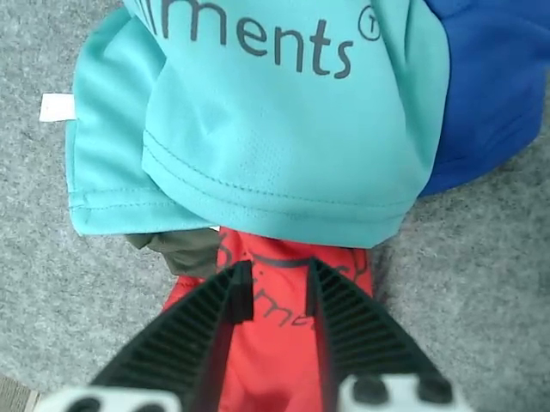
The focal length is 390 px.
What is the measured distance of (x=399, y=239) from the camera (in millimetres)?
209

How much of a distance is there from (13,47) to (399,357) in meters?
0.25

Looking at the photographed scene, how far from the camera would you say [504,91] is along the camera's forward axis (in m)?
0.17

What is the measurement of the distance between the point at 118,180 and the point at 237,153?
60mm

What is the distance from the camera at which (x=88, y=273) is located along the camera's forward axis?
23.8 cm

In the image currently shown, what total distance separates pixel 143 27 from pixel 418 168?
0.13 m

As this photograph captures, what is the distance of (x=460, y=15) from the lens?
0.507ft

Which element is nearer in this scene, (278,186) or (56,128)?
(278,186)

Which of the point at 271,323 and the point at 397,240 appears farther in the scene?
the point at 397,240

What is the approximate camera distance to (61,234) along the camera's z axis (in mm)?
236

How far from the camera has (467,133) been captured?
0.570 feet

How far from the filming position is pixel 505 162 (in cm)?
19.6

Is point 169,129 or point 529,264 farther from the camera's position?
point 529,264

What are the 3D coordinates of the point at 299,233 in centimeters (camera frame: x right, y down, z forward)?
(0.9, 1.0, 13.9)

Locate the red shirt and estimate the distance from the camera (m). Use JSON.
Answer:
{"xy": [273, 368], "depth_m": 0.188}

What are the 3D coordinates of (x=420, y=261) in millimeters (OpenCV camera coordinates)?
(79, 29, 209)

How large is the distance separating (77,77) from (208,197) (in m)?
0.09

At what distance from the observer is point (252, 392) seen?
19.7 centimetres
